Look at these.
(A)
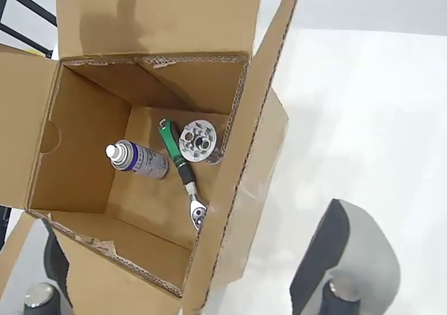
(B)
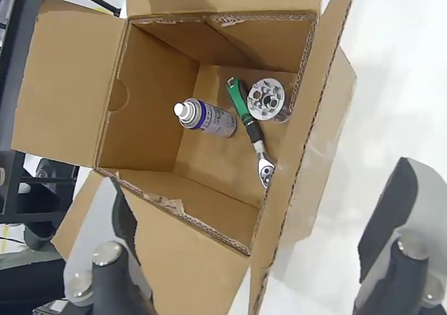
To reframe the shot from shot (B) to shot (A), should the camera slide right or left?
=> Right.
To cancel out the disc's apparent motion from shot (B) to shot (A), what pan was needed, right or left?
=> Left.
